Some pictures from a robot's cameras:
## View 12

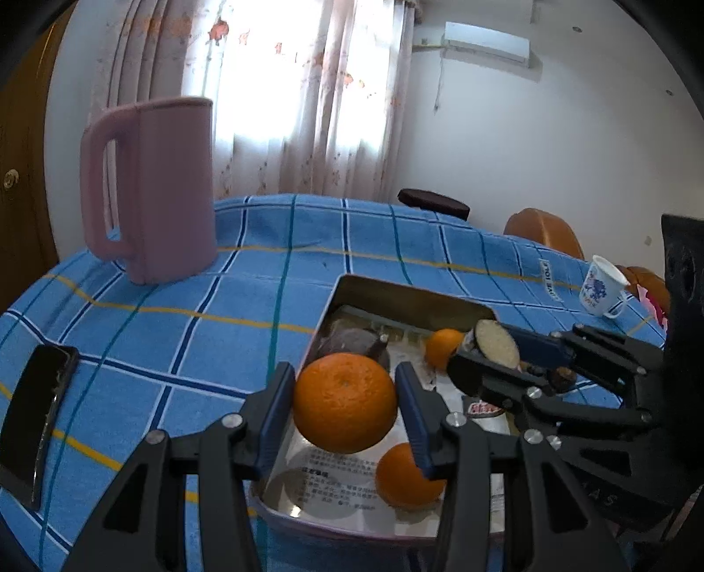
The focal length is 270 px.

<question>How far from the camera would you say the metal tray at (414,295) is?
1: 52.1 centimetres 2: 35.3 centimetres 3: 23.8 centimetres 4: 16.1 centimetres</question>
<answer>3</answer>
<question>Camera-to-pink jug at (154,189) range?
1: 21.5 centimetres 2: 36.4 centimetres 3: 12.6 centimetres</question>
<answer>1</answer>
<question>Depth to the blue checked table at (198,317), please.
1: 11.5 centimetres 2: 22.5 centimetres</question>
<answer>2</answer>
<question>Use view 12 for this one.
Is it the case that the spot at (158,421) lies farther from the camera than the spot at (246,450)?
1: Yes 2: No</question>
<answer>1</answer>
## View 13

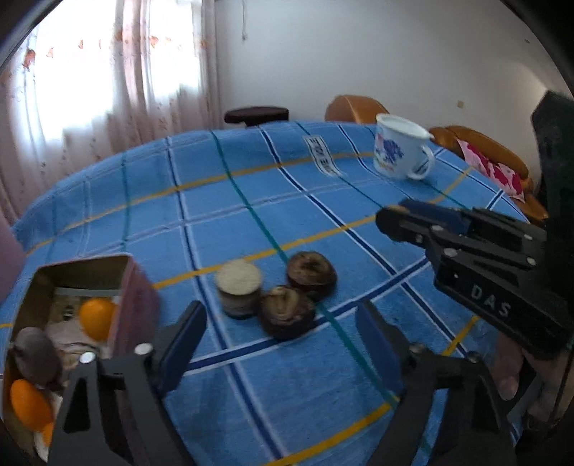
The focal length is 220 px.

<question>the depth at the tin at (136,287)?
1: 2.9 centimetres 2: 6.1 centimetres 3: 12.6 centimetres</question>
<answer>3</answer>
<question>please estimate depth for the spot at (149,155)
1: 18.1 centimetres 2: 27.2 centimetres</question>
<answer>2</answer>
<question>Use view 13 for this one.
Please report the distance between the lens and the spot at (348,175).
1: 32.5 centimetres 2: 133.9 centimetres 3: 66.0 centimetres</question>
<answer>1</answer>
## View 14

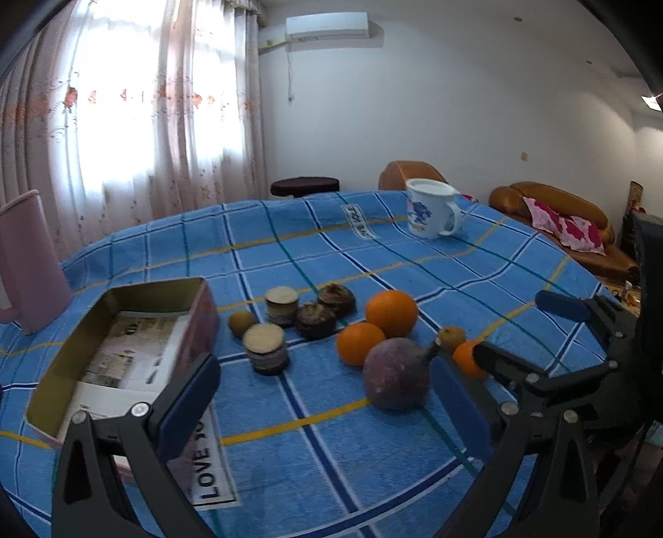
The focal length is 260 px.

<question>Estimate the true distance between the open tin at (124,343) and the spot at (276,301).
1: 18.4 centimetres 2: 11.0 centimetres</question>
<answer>1</answer>
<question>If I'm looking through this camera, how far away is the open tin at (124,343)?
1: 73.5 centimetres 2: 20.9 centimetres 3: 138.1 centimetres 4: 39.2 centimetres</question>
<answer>2</answer>
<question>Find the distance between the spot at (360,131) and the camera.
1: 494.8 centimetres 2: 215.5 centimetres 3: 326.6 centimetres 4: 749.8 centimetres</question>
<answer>2</answer>
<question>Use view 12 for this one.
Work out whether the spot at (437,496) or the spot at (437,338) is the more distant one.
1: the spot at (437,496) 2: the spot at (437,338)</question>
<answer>2</answer>
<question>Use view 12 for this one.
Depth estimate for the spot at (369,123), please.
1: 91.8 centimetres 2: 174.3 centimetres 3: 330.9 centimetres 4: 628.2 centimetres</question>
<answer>2</answer>
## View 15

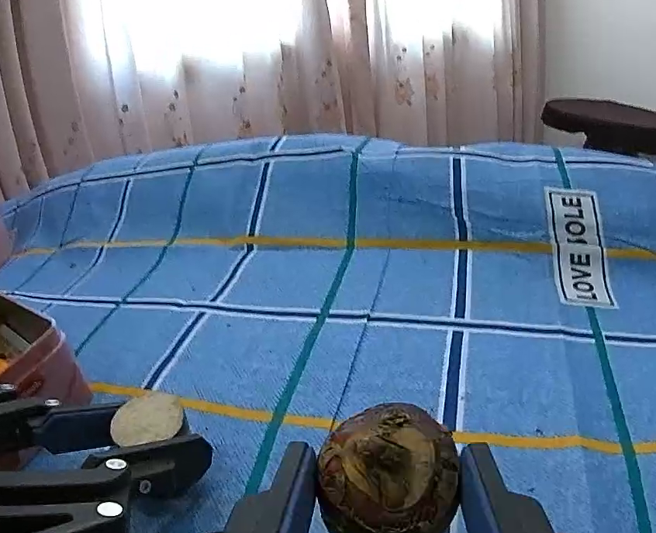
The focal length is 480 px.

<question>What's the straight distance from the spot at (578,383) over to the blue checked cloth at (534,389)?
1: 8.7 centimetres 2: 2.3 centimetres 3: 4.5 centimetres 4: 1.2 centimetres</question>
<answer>2</answer>
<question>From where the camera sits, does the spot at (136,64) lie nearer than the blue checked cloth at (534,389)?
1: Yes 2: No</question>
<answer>2</answer>
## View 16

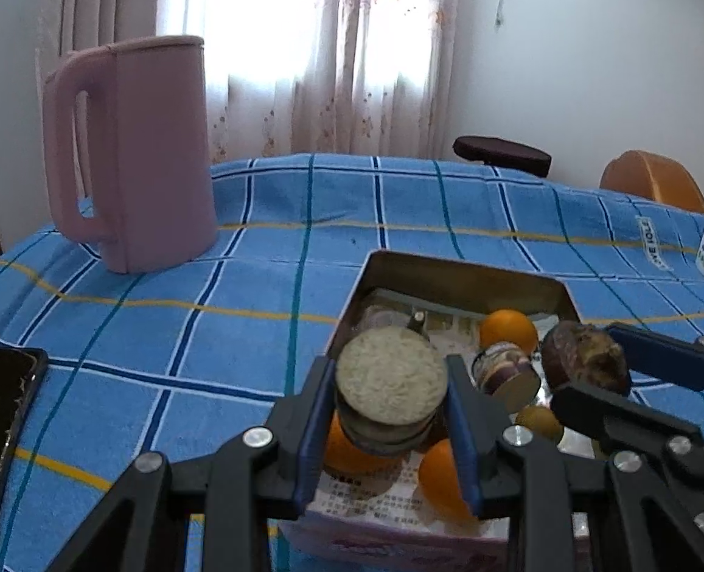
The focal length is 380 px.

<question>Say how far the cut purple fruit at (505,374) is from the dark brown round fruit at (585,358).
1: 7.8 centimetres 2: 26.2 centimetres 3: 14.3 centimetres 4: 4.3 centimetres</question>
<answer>1</answer>
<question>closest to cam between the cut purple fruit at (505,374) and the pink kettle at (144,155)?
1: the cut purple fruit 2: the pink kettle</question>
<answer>1</answer>
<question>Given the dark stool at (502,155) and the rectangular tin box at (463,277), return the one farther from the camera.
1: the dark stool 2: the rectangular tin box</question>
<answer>1</answer>
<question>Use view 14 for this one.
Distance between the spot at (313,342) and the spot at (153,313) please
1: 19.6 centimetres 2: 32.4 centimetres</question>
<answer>1</answer>
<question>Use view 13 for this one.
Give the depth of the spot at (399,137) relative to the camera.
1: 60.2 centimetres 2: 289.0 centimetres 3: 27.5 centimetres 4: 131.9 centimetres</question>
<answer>3</answer>
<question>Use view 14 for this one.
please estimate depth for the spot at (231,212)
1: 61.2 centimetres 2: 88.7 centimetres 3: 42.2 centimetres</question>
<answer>3</answer>
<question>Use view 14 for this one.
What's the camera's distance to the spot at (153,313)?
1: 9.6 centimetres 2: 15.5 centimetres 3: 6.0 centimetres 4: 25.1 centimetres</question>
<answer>4</answer>
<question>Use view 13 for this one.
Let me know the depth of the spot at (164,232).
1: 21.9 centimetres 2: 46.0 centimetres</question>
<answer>1</answer>
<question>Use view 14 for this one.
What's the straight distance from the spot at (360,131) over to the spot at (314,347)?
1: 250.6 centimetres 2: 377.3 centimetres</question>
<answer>1</answer>
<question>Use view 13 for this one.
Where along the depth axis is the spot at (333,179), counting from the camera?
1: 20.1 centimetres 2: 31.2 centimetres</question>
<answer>2</answer>
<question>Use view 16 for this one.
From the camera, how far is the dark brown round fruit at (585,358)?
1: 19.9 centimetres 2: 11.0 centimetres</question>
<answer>2</answer>
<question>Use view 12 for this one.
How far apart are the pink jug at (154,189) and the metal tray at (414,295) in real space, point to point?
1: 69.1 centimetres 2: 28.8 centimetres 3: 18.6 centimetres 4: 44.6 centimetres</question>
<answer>2</answer>
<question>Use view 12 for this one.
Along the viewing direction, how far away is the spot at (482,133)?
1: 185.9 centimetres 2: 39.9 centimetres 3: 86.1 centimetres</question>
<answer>1</answer>
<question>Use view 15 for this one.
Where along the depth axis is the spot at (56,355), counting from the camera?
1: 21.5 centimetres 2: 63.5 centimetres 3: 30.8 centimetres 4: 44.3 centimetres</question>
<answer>1</answer>
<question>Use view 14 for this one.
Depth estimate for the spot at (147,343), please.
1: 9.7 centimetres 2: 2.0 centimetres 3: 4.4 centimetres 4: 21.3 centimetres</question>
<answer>4</answer>
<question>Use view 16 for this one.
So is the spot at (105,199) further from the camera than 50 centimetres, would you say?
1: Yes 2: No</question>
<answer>2</answer>
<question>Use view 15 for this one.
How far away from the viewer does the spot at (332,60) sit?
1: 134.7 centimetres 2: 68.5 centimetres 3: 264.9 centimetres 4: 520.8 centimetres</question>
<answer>1</answer>
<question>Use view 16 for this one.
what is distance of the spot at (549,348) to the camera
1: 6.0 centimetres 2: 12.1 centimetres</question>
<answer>2</answer>
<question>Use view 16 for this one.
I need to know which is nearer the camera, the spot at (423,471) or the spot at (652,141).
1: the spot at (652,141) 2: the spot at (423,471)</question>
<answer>2</answer>
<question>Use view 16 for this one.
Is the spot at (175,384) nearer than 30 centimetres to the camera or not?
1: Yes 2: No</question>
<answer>1</answer>
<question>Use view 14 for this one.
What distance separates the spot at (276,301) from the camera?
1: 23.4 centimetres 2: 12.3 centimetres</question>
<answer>1</answer>
